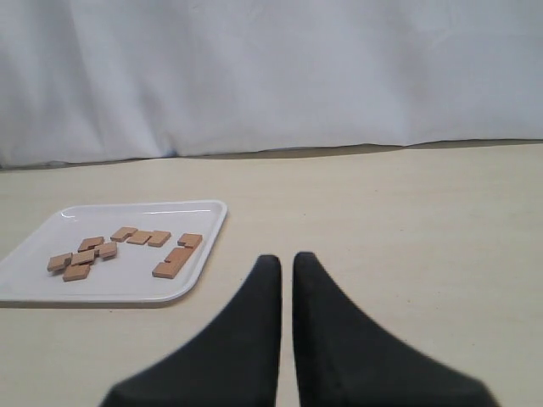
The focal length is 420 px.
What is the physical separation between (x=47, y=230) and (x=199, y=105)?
29.5 centimetres

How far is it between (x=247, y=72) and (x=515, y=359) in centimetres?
50.7

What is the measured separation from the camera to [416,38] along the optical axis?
0.594m

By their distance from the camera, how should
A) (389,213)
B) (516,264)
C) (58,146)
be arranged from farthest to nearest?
(58,146), (389,213), (516,264)

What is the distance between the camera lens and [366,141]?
67.1cm

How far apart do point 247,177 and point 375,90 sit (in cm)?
23.6

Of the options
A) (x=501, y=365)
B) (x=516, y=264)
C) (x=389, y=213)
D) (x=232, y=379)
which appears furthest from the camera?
(x=389, y=213)

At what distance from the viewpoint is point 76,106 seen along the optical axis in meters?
0.730

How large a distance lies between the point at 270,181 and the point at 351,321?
1.825ft

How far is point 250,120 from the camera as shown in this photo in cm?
69.0

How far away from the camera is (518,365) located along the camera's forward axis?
1.036 ft

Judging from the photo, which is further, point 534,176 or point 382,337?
point 534,176

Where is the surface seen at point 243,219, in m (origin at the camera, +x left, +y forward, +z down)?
(0.036, 0.547, 0.042)

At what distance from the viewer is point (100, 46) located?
676mm

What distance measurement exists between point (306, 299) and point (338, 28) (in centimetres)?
58.0

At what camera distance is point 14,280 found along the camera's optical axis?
0.490m

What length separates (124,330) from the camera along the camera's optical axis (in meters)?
0.400

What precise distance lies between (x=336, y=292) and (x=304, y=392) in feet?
0.081

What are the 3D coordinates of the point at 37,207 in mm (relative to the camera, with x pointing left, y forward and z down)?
(360, 653, 32)

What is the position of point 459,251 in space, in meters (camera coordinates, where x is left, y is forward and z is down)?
(-0.196, 0.437, 0.067)

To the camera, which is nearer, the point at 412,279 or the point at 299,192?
the point at 412,279

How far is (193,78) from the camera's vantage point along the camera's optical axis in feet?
2.215

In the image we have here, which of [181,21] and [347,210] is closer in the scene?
[347,210]
